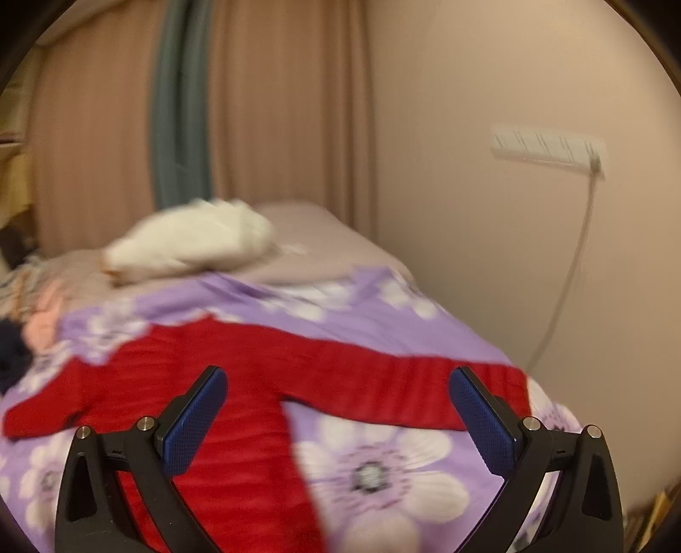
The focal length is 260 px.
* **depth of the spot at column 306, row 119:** 124 cm.
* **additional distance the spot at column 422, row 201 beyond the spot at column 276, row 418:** 82 cm.
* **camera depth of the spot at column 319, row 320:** 58 cm.
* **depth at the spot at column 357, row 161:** 146 cm.
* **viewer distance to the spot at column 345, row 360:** 45 cm.
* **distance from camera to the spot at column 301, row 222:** 112 cm.
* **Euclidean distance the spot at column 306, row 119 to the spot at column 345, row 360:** 137 cm.
